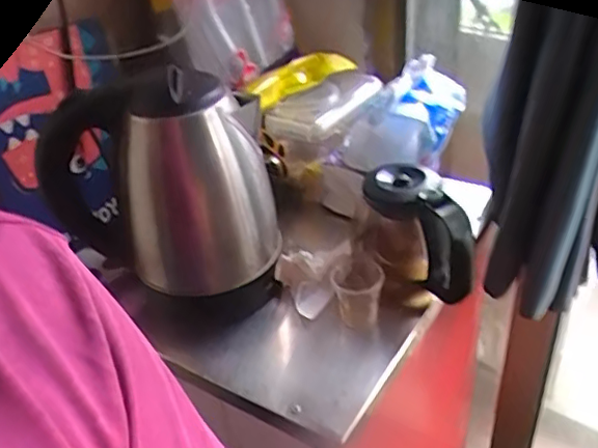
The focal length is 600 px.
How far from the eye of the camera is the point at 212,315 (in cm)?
60.8

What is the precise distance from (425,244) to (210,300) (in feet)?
0.740

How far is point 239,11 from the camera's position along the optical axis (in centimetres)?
78.7

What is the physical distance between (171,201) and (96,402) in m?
0.354

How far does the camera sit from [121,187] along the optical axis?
1.902 ft

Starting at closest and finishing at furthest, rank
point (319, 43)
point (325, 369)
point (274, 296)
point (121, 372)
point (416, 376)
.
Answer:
point (121, 372)
point (325, 369)
point (274, 296)
point (319, 43)
point (416, 376)

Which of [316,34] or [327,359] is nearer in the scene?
[327,359]

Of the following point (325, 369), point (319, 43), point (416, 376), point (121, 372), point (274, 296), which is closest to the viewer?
point (121, 372)

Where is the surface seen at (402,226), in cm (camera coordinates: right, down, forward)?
(10.5, 0.3, 61.0)

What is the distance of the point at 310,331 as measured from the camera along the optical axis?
2.007 ft

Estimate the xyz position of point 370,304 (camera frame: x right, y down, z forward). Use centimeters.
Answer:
(7.1, 8.1, 60.4)

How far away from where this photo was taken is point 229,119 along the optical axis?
57.4 centimetres

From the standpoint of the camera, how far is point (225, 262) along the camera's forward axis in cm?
61.2

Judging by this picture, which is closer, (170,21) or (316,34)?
(170,21)

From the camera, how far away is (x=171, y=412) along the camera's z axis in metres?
0.287

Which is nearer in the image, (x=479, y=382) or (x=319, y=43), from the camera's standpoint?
(x=319, y=43)

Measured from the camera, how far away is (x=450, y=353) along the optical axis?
49.13 inches

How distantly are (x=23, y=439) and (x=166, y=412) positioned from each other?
0.271ft

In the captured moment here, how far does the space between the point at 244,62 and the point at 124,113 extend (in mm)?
244

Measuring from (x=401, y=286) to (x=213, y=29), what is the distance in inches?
15.14

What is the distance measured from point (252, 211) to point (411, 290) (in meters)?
0.184

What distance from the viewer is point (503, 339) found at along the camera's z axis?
1332 mm

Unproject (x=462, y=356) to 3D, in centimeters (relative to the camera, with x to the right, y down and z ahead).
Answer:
(33.2, 26.9, 122.3)
